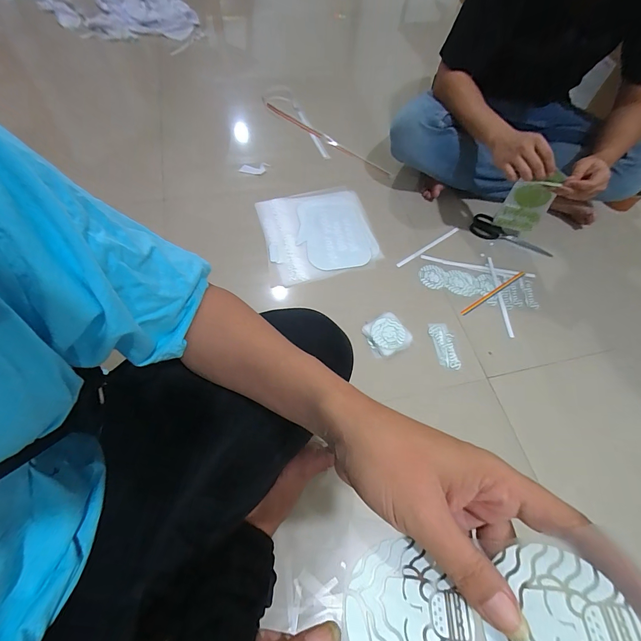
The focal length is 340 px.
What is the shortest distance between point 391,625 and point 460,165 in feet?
2.834

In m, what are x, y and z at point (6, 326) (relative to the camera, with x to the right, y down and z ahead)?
(-0.184, 0.004, 0.197)

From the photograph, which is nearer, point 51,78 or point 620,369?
point 620,369

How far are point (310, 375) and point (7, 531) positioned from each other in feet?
0.879

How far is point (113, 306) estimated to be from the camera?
241 millimetres

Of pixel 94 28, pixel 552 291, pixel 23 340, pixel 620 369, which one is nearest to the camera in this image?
pixel 23 340

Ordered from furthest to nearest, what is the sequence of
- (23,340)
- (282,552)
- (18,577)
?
(282,552), (18,577), (23,340)

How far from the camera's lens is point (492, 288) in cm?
78.6

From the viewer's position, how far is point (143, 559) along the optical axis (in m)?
0.408

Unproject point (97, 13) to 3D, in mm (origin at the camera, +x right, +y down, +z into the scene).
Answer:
(-706, -971, 1064)

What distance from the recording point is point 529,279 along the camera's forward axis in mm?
799

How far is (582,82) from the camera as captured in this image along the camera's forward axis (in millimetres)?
915

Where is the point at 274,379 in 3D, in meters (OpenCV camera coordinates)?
(-0.038, 0.049, 0.278)

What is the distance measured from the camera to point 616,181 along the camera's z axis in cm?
74.6

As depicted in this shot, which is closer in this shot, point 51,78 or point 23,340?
point 23,340

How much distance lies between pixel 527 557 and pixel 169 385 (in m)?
0.382

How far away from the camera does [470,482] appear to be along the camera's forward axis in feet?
0.631

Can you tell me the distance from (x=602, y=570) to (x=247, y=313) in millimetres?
307

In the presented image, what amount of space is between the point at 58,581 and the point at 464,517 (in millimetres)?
340

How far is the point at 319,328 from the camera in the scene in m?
0.451

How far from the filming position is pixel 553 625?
166 mm

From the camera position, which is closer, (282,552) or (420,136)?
(282,552)
